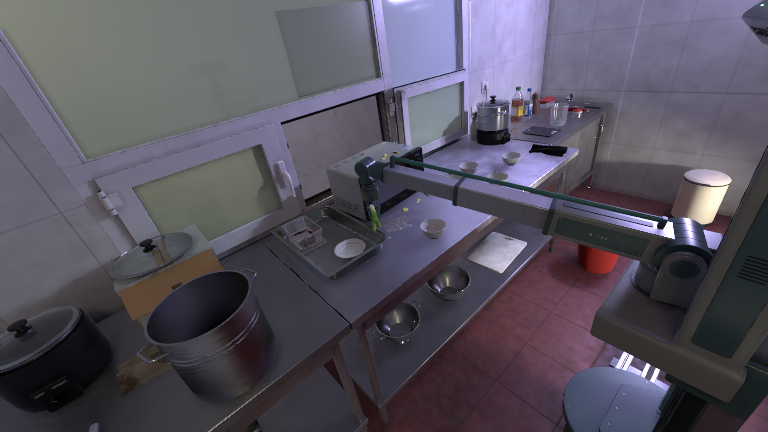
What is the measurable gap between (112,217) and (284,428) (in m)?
1.11

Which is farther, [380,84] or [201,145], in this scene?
[380,84]

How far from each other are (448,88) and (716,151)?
2062mm

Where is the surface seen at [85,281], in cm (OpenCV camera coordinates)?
(-112.4, 24.7, 119.5)

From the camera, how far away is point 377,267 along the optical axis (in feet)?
4.23

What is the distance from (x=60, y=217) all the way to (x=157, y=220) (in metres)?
0.28

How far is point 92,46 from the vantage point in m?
1.04

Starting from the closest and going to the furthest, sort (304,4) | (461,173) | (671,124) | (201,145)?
(461,173) → (201,145) → (304,4) → (671,124)

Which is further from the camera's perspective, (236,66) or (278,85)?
(278,85)

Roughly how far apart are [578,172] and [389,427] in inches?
99.83

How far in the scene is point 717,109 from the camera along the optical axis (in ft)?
7.35

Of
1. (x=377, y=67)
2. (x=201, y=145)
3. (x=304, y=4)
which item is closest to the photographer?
(x=201, y=145)

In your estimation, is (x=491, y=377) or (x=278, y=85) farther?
(x=491, y=377)

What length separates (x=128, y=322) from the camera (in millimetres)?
1226

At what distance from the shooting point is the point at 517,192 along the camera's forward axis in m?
1.02

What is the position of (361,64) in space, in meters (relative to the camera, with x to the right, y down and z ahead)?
(-0.122, -0.819, 1.716)

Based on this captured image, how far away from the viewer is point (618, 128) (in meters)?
2.73

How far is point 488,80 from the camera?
97.10 inches

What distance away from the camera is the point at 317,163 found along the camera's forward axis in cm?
343.9

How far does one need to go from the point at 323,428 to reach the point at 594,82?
3.21 metres

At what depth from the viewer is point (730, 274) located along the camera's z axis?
0.60 metres

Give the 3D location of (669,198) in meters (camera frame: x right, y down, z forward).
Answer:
(2.407, -0.148, 2.674)

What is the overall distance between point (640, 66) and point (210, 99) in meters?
3.00
